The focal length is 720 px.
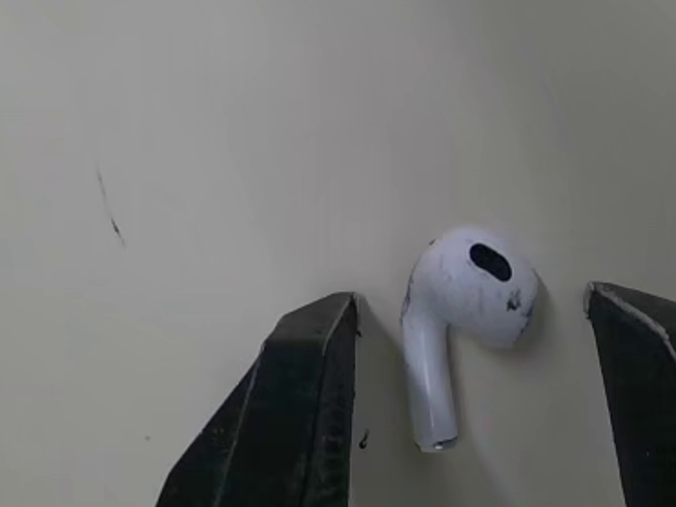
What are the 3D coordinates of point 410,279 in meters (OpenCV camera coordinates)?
(0.010, 0.004, 0.100)

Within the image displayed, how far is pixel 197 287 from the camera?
105 millimetres

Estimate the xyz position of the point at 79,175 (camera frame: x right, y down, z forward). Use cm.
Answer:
(-3.8, -1.1, 10.9)

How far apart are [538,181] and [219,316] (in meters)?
0.050

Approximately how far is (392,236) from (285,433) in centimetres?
4.1

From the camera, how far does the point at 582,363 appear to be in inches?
3.83

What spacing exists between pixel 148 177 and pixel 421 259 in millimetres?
42

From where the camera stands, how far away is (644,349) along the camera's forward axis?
0.251 ft

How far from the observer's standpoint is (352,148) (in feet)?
0.343

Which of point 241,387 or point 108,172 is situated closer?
point 241,387

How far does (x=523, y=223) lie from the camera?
0.328ft

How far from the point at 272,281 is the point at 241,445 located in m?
0.038

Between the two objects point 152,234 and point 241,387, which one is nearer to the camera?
point 241,387

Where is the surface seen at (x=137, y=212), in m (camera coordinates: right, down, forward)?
(-0.029, -0.006, 0.107)

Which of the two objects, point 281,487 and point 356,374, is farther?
point 356,374

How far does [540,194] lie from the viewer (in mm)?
100

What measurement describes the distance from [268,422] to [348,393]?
2.0cm

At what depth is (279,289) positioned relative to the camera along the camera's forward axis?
10.3 centimetres

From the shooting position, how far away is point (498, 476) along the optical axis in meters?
0.097

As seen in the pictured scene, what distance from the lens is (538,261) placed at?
9.9cm
